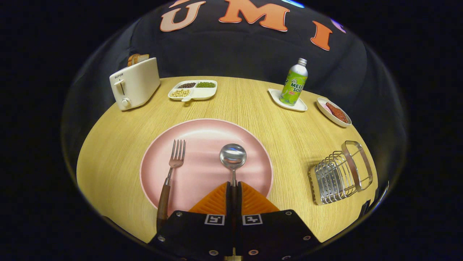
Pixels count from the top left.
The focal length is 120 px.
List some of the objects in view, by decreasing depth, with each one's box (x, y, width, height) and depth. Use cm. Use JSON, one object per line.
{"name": "white oval dish", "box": [317, 98, 35, 29], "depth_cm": 40.6}
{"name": "white oval dish", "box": [268, 88, 39, 23], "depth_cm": 36.3}
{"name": "white divided tray", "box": [168, 80, 49, 22], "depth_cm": 32.9}
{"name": "green soda bottle", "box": [280, 58, 28, 48], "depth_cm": 26.9}
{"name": "fork with wooden handle", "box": [157, 140, 29, 91], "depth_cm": 17.3}
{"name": "pink plate", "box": [140, 119, 133, 96], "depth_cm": 17.1}

